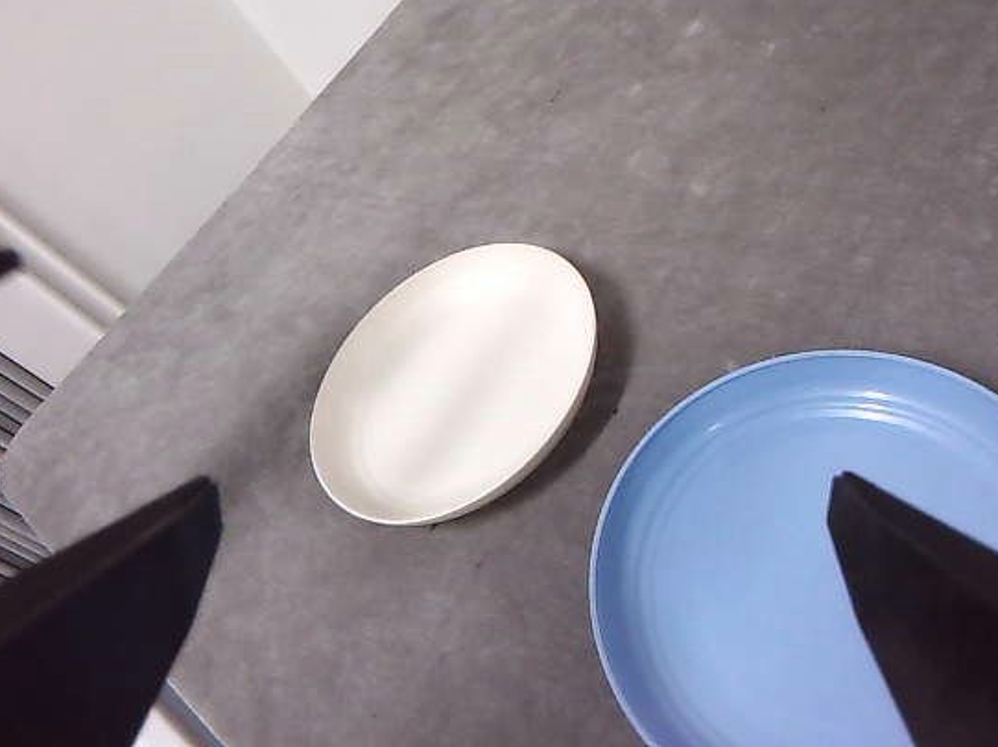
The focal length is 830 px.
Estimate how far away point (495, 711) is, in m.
0.387
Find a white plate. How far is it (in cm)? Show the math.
Position in the image: (449, 391)
Opposite edges: (337, 503), (573, 267)
Size in pixels = √((573 - 337)² + (503 - 267)²) = 334 px
Real size ≈ 19.5 cm
Distance from the camera = focal length · real size / size in pixels = 830 · 19.5 / 334 = 48.5 cm
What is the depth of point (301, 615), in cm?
47.5
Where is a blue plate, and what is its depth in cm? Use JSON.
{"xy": [727, 637], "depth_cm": 35.5}
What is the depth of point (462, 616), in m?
0.425
